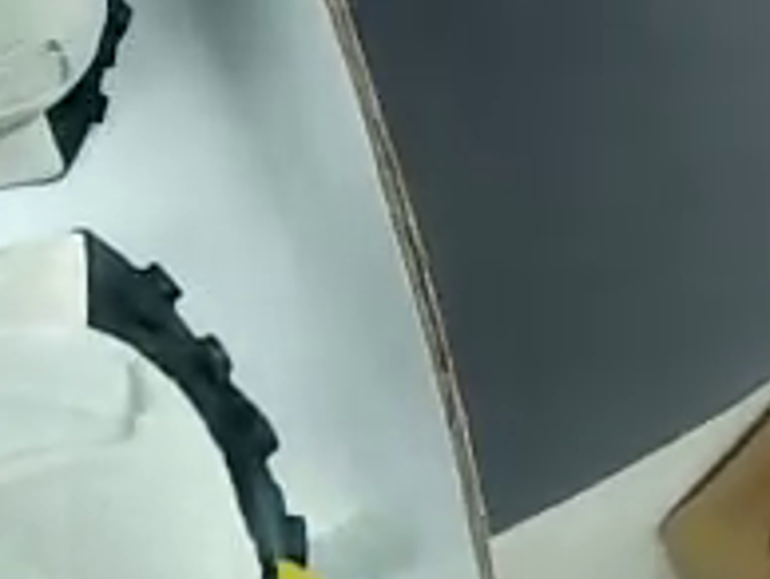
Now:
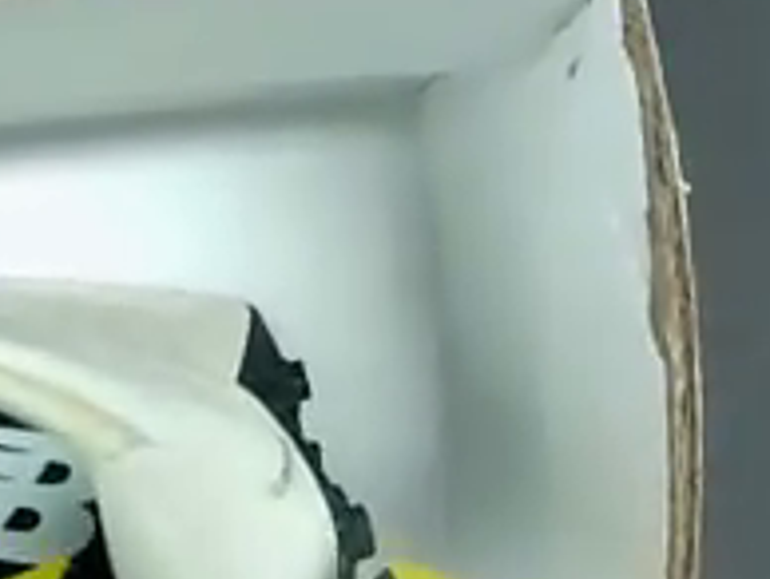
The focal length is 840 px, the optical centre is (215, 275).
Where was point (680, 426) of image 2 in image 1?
out of view
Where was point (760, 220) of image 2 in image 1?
out of view
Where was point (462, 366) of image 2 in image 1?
out of view
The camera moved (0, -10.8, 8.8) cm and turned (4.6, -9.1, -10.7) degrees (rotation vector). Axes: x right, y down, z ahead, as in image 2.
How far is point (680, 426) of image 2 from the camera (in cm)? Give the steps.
Same point in image 1: out of view, so can't triangulate
Depth by eye ≈ 9.7 cm
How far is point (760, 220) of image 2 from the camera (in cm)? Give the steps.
Same point in image 1: out of view, so can't triangulate
Depth by eye ≈ 20.4 cm
